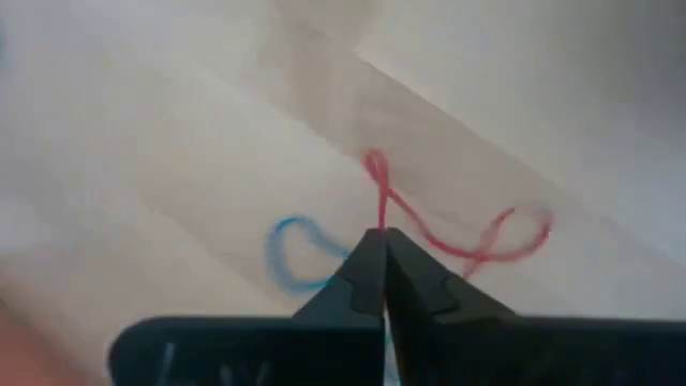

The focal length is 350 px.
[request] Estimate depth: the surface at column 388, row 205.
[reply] 185 mm
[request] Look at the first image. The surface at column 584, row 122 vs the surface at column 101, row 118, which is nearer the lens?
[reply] The surface at column 584, row 122
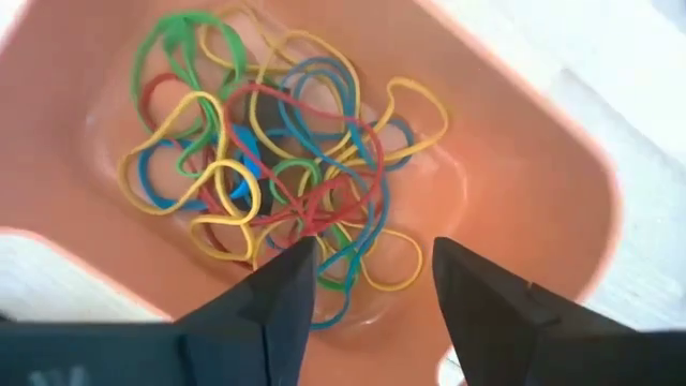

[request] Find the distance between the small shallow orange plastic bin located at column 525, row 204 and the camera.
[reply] 136 mm
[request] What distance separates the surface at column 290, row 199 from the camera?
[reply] 151 mm
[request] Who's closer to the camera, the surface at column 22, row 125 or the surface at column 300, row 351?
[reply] The surface at column 300, row 351
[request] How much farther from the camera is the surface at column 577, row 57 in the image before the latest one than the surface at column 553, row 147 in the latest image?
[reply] 59 mm
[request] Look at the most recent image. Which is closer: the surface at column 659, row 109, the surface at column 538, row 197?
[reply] The surface at column 538, row 197
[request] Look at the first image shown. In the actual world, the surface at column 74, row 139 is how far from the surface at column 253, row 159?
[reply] 113 mm
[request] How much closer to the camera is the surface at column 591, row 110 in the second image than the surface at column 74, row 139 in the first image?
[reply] 29 mm
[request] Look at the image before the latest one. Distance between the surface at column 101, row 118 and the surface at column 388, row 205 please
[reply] 176 mm
